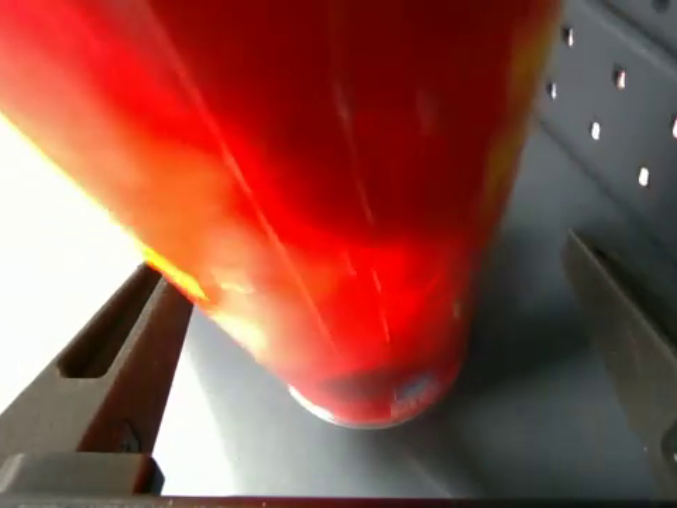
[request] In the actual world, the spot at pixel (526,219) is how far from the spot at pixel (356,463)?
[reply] 11.0 centimetres
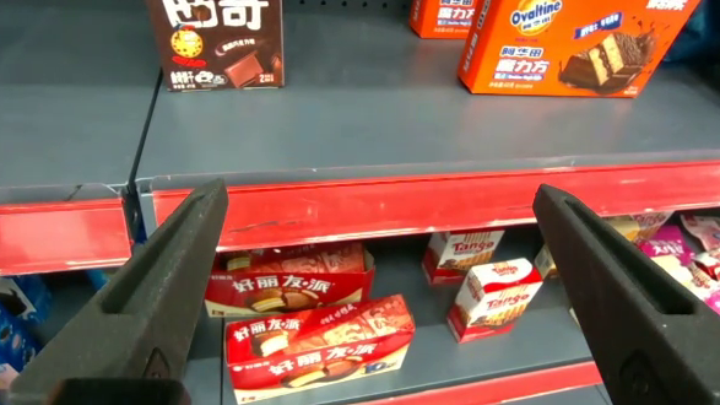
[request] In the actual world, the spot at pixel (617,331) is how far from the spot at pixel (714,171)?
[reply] 33.1 centimetres
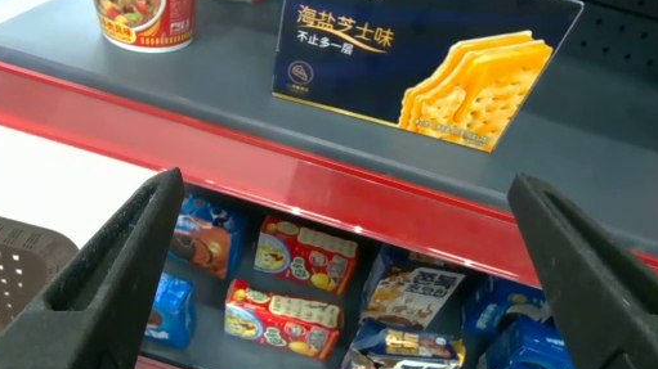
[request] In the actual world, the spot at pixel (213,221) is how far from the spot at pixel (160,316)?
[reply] 13.8 centimetres
